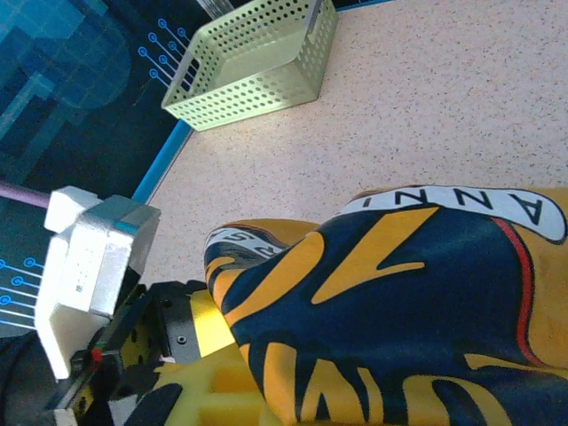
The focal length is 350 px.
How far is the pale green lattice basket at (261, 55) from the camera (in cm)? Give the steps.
Actual span ≈ 29.8 cm
Edges: (172, 80), (332, 37)
Span in pixels = sqrt((332 - 172)^2 + (80 - 37)^2) = 166 px
Distance = focal length * actual span / span in pixels = 350 * 29.8 / 166 = 62.8 cm
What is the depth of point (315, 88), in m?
0.51
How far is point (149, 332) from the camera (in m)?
0.18
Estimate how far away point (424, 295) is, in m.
0.08
